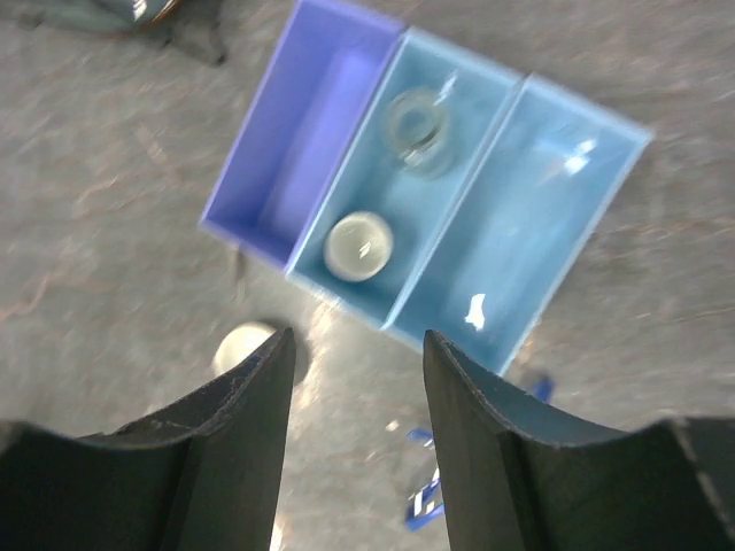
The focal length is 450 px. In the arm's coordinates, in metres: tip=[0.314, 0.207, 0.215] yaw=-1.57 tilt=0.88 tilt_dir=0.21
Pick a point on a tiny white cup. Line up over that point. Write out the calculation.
Tiny white cup: pixel (358, 247)
Going straight down, the gripper lands at: (427, 301)
Offset right in the image ~ -0.044 m
Offset up in the image ~ 0.040 m
Image right, in the arm's axes = (cos(yaw), sin(yaw)) = (cos(-1.57), sin(-1.57)) = (0.001, -1.000)
Image up, in the arm's axes = (-sin(yaw), cos(yaw)) = (1.000, 0.001)
Move = offset right * image right + offset up * image up = -0.044 * (0.001, -1.000) + 0.040 * (1.000, 0.001) = (0.040, 0.044) m
Target = tip + move = (0.314, 0.207) + (0.040, 0.044) = (0.354, 0.251) m
Length of the move = sqrt(0.040**2 + 0.044**2) = 0.059 m
Already lined up (within 0.02 m)? 0.059 >= 0.02, so no
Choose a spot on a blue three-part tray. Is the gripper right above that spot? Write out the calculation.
Blue three-part tray: pixel (490, 232)
Going straight down, the gripper lands at: (427, 301)
Offset right in the image ~ 0.047 m
Offset up in the image ~ 0.051 m
Image right, in the arm's axes = (cos(yaw), sin(yaw)) = (cos(-1.57), sin(-1.57)) = (0.001, -1.000)
Image up, in the arm's axes = (-sin(yaw), cos(yaw)) = (1.000, 0.001)
Move = offset right * image right + offset up * image up = 0.047 * (0.001, -1.000) + 0.051 * (1.000, 0.001) = (0.051, -0.047) m
Target = tip + move = (0.314, 0.207) + (0.051, -0.047) = (0.365, 0.160) m
Length of the move = sqrt(0.051**2 + (-0.047)**2) = 0.069 m
Lined up (within 0.02 m)? 0.069 >= 0.02, so no
